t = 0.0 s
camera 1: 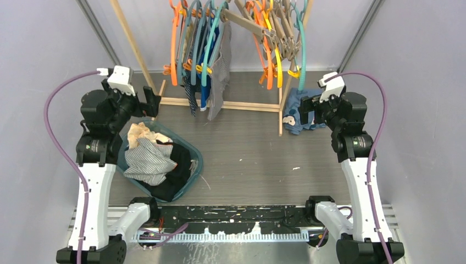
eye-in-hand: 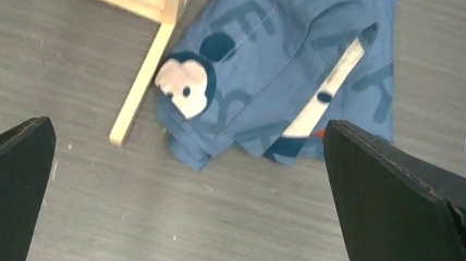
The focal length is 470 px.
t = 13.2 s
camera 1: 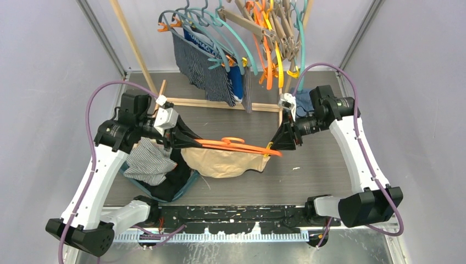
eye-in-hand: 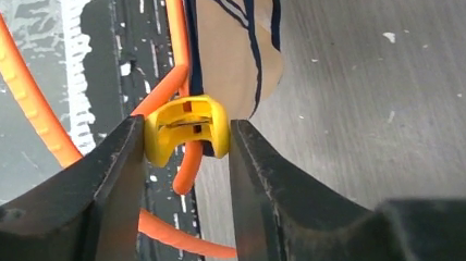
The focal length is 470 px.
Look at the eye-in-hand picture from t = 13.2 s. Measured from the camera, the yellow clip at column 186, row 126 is 5.7 inches away.
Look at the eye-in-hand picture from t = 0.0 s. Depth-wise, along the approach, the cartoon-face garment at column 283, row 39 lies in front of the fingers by 9.0 inches.
